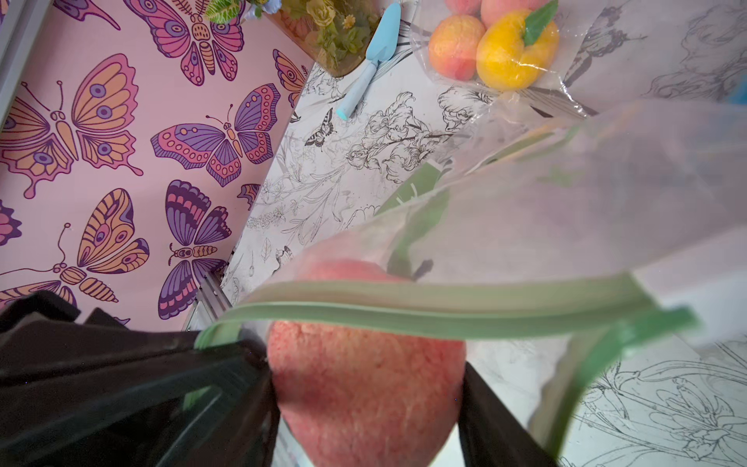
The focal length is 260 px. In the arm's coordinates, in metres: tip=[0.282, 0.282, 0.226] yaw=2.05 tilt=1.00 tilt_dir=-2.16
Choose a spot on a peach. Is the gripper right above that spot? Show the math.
Peach: pixel (363, 383)
Going straight down, the gripper lands at: (368, 379)
Gap right in the image ≈ 0.014 m
Gap up in the image ≈ 0.002 m
Image right, in the arm's axes = (cos(yaw), sin(yaw)) = (cos(2.05), sin(2.05)) = (-0.461, 0.887)
Image up, in the arm's axes = (-sin(yaw), cos(yaw)) = (-0.887, -0.461)
Move = gap right × image right + gap up × image up = 0.014 × (-0.461, 0.887) + 0.002 × (-0.887, -0.461) = (-0.008, 0.011) m
New position = tip + move = (0.282, 0.282) + (-0.008, 0.011) = (0.274, 0.293) m
Length of the move = √((-0.008)² + 0.011²) = 0.014 m
Lined up (within 0.02 m)? 0.014 < 0.02, so yes
